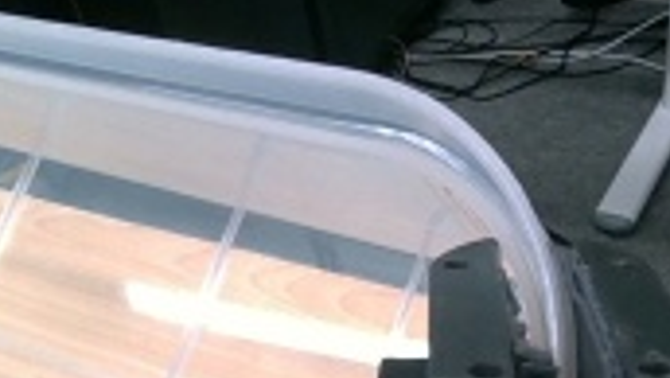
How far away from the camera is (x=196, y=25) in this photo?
5.183ft

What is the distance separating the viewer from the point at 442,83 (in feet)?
5.91

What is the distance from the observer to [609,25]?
1.86 m

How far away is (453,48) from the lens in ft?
6.20

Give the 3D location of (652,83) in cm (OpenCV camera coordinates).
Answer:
(64.5, -21.6, 166.6)

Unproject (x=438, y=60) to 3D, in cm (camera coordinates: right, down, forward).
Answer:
(23.1, -28.0, 186.8)

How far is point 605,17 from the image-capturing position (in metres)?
1.89

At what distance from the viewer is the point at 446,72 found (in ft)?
6.02

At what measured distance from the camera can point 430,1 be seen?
1.96 m

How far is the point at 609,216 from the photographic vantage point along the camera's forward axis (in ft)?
4.36

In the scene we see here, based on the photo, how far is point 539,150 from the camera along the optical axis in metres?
1.56

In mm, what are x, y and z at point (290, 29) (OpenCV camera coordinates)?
(-71, -276, 1532)
